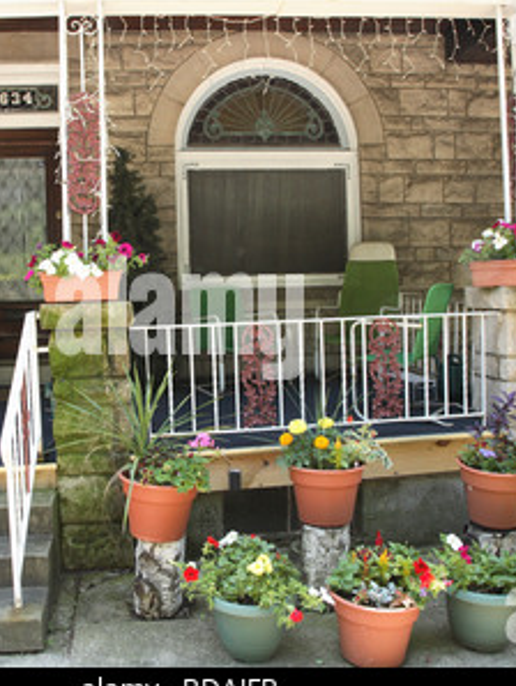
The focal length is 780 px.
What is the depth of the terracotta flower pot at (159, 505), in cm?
336.4
